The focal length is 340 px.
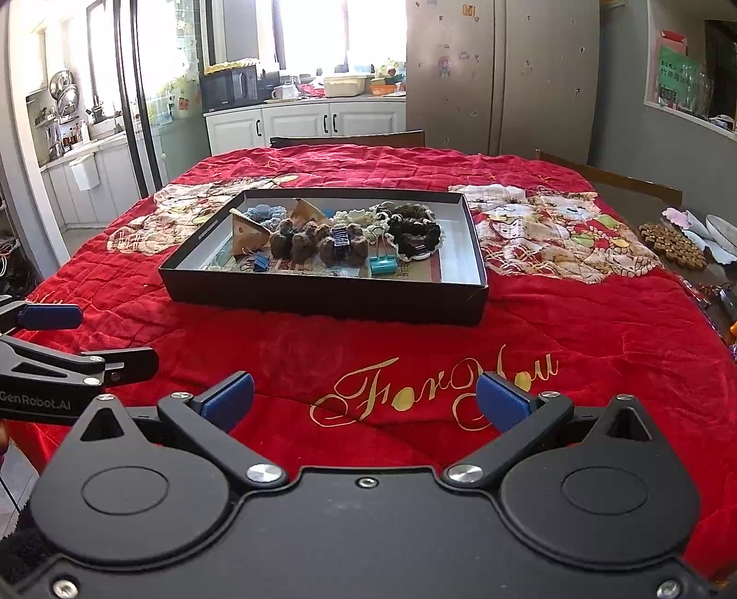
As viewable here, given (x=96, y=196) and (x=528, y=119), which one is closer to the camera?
(x=528, y=119)

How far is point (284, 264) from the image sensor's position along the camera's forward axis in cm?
37.0

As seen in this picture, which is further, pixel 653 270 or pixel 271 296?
pixel 653 270

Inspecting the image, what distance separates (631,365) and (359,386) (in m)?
0.239

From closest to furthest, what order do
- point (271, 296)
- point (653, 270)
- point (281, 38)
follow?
point (271, 296) < point (653, 270) < point (281, 38)

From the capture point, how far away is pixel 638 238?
41.8cm

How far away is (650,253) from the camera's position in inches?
14.69

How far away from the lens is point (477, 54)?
1188mm

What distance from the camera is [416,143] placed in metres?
0.889

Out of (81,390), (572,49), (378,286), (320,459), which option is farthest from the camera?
(572,49)

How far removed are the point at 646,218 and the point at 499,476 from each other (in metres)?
0.747

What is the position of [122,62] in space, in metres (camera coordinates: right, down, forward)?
(-1.369, -1.276, 1.220)

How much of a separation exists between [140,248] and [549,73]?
1638 mm

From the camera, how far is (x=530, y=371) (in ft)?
0.797

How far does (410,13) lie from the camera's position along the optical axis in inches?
44.49

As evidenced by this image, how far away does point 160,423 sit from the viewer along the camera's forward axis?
71 millimetres

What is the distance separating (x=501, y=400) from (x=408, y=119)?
61.81 inches

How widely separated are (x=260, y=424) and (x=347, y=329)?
0.364 feet

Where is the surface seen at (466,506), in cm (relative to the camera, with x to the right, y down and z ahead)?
(1.7, 3.6, 4.8)

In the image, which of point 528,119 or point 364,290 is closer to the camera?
point 364,290

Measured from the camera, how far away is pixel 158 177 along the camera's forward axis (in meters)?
1.765

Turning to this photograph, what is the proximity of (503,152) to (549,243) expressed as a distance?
123.3 centimetres

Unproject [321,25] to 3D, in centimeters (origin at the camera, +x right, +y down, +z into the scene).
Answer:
(-31.8, -185.0, 185.7)
